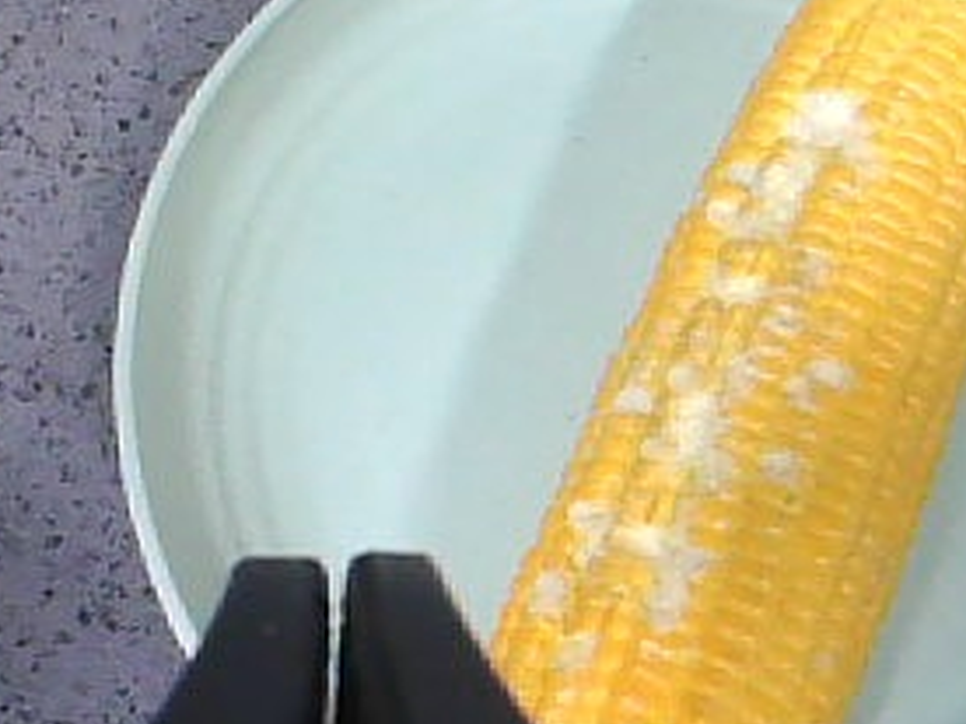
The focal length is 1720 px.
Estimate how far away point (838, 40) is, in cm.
27.7
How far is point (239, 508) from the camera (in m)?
0.28
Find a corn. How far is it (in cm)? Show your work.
Location: (708, 575)
Edge pixels: (653, 281), (955, 391)
Apparent size = √((955 − 653)² + (391 − 281)²) = 321 px
Actual size ≈ 4.7 cm
Distance = focal length × actual size ÷ apparent size = 1720 × 4.7 ÷ 321 = 25.2 cm
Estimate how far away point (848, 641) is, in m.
0.24
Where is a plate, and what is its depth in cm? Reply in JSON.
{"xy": [421, 183], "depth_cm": 31.5}
